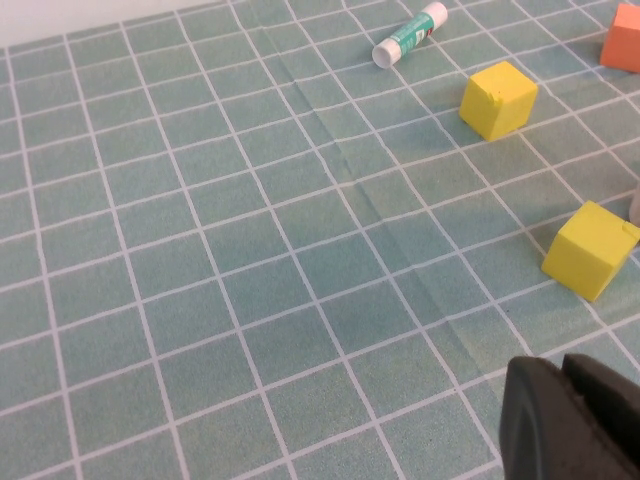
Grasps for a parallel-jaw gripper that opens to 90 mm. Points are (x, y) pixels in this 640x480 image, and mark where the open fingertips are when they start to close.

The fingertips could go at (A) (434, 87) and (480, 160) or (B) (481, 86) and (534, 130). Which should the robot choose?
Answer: B

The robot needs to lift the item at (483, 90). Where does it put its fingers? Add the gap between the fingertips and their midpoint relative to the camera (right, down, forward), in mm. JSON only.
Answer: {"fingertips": [[461, 86], [531, 141]], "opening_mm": 75, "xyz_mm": [128, -99, 453]}

